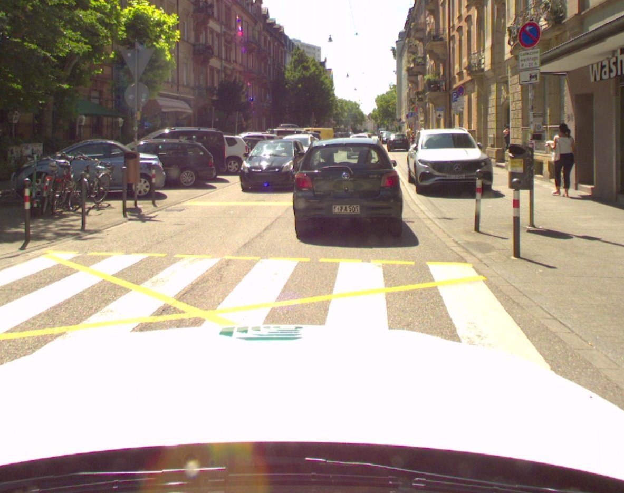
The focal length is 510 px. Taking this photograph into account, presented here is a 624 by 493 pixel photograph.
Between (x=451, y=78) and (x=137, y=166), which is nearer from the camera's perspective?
(x=137, y=166)

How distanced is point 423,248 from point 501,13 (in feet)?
59.0

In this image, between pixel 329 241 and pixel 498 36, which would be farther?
pixel 498 36

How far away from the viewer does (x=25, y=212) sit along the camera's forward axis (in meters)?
9.77

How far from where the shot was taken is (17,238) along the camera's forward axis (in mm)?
7479

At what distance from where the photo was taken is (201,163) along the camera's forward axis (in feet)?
51.4

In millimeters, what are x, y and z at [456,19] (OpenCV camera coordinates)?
(9539, -14713, 32817)

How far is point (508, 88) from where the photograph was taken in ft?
68.0

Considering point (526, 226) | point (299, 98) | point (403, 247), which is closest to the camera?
point (403, 247)

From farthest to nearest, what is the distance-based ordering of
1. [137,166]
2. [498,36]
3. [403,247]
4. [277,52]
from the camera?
1. [277,52]
2. [498,36]
3. [137,166]
4. [403,247]

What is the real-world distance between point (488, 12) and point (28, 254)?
22.1 meters

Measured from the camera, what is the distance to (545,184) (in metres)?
15.2

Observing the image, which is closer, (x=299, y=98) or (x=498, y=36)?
(x=498, y=36)

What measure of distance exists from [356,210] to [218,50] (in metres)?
43.6

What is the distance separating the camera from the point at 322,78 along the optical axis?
71.5 m

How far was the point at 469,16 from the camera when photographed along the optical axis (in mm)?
27974

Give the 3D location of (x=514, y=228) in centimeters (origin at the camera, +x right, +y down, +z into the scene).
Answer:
(311, -34, 851)

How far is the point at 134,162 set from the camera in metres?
11.1

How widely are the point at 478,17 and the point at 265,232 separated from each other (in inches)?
870

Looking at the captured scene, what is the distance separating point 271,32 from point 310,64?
7.21 meters

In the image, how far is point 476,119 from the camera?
89.5ft

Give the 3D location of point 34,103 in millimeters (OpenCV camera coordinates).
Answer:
(-7253, -3575, 12223)

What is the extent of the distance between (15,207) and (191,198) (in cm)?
421
